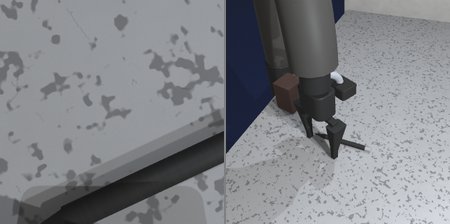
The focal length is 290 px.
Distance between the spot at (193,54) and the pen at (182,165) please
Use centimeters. 4.4 cm.
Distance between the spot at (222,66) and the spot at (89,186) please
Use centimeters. 7.0 cm.
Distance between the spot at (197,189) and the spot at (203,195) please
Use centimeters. 0.3 cm.
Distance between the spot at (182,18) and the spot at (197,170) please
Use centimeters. 5.8 cm.
